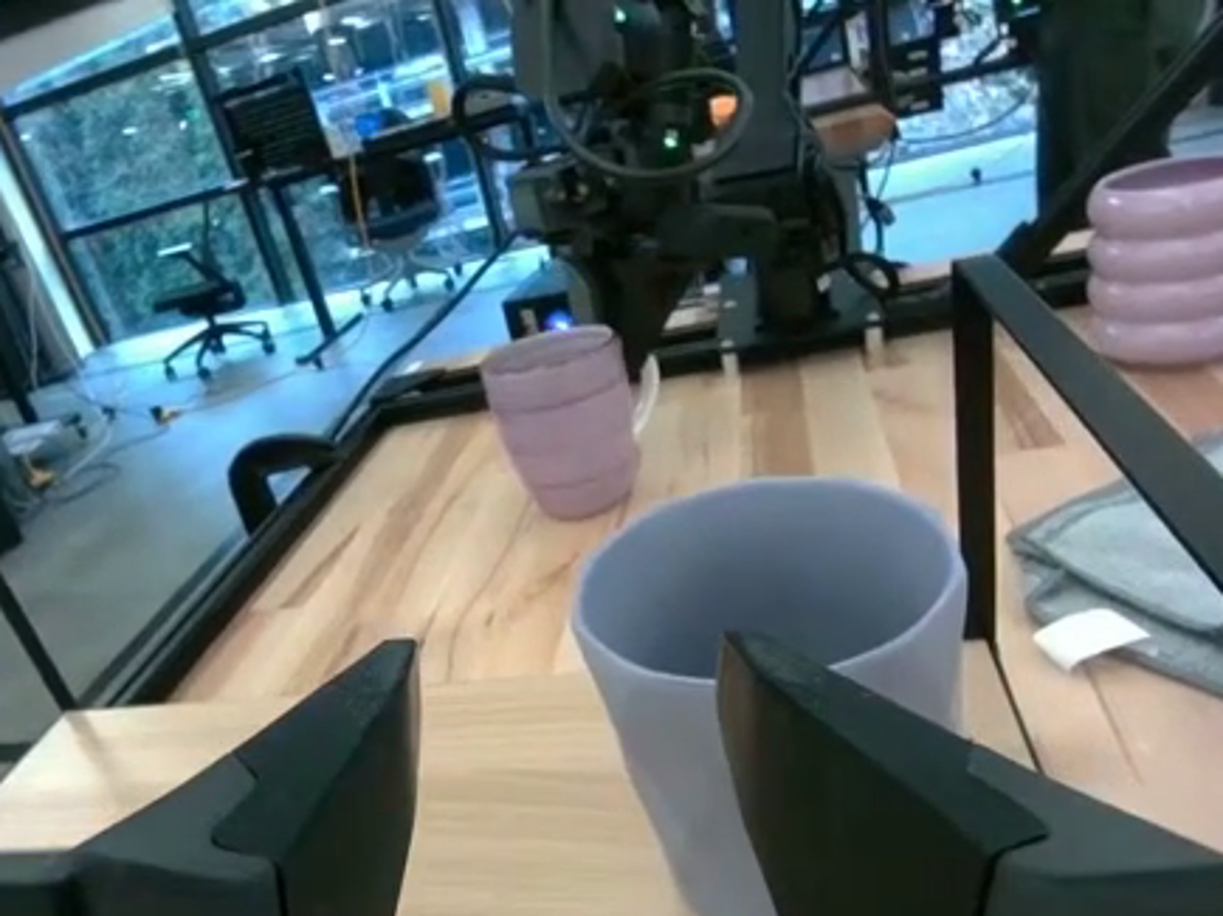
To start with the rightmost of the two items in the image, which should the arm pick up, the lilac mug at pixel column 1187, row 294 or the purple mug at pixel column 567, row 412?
the lilac mug
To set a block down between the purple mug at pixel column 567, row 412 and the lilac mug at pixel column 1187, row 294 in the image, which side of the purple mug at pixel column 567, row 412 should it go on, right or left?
right
